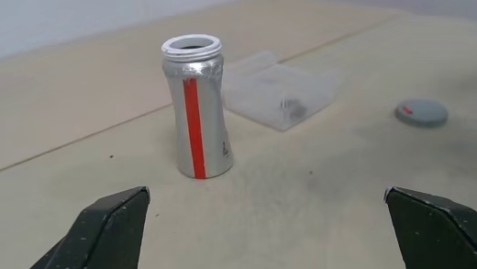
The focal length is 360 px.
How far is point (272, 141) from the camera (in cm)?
33.9
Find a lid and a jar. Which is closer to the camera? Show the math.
Lid: at (422, 110), depth ≈ 36.3 cm
Jar: at (196, 108), depth ≈ 26.8 cm
Depths: 26.8 < 36.3
Closer: jar
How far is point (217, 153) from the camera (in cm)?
29.5
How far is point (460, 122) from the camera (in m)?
0.340
